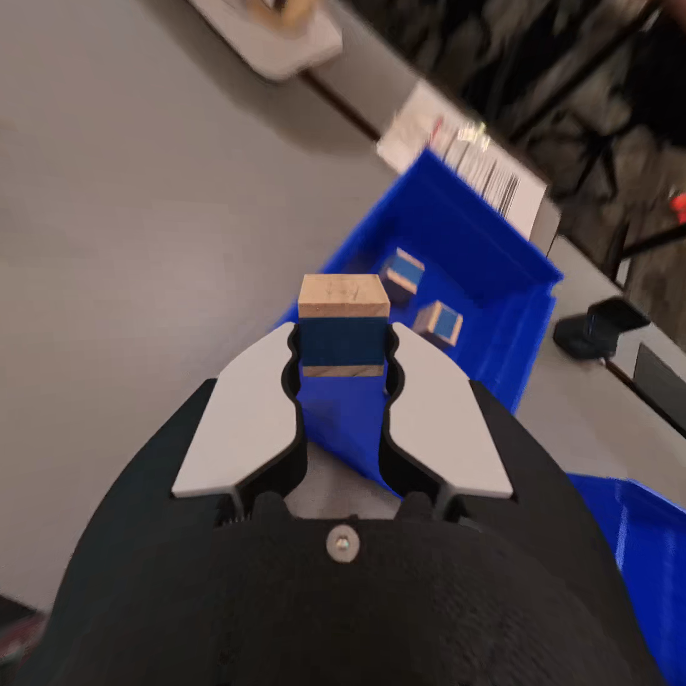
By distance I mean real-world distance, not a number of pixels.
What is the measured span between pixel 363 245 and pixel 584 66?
1.808 metres

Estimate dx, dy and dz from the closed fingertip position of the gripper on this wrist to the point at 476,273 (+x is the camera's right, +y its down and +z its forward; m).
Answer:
(0.173, -0.082, 0.227)

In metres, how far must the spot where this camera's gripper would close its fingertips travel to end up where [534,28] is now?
2.039

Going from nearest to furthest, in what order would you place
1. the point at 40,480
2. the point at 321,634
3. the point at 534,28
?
the point at 321,634 < the point at 40,480 < the point at 534,28

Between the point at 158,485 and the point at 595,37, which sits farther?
the point at 595,37

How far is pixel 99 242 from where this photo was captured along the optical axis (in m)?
0.266

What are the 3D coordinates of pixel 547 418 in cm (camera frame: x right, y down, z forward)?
(31.5, 11.7, 44.4)

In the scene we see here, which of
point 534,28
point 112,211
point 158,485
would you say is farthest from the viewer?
point 534,28

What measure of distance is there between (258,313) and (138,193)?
0.541 ft

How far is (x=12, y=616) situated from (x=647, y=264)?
297.8 cm

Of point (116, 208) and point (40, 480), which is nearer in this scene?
point (40, 480)

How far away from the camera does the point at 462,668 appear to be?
0.124 feet

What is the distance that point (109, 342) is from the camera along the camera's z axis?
0.254m

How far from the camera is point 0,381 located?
0.225 m

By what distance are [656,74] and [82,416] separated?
7.635 ft

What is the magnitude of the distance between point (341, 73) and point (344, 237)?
257 mm

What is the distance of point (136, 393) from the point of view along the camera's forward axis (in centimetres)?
25.3

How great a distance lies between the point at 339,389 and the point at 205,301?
16.4 centimetres

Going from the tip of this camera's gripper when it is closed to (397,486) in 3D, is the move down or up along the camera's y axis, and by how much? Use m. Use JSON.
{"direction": "down", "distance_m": 0.045}

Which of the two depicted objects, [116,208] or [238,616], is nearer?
[238,616]

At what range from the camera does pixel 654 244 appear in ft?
5.552

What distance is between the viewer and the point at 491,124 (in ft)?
5.355

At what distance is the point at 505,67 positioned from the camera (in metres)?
1.377

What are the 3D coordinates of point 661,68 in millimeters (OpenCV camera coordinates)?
(1408, -1213, 1273)

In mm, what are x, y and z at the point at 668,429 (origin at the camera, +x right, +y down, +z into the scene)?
(611, 162, 541)

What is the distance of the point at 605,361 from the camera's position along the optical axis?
1.724 ft

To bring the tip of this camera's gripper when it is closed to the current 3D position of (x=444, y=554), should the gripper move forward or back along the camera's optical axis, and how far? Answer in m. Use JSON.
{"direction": "back", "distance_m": 0.096}
